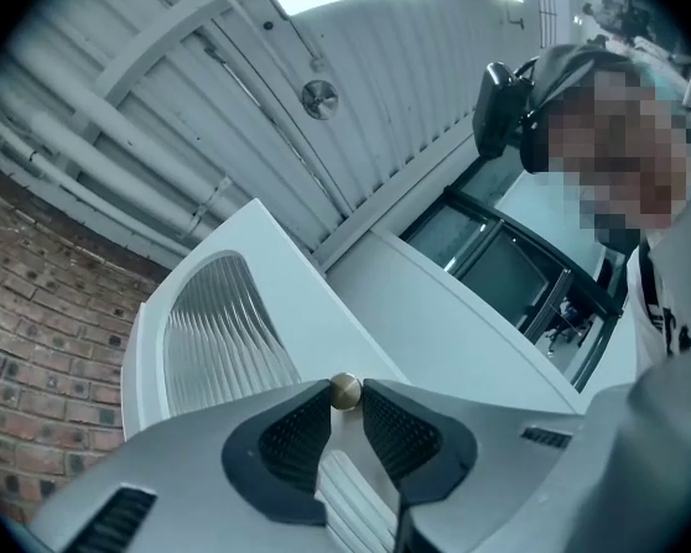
Input: How far away from the viewer does the surface at (x=289, y=171) sit?
Output: ~3.9 ft.
Input: I need to know which is nearer the camera, the surface at (x=343, y=135) or the surface at (x=379, y=204).
Output: The surface at (x=343, y=135).
Input: I want to know how far the surface at (x=373, y=274) is from the camera.
Output: ~5.0 ft.
Input: Please report the distance between the lens and the surface at (x=442, y=328).
Output: ~3.7 ft.
Input: From where this photo was taken, how far away is the surface at (x=227, y=192)?
Output: ~3.4 ft.
Input: Distance of the surface at (x=469, y=152) from the lens?
Output: ~5.8 ft.
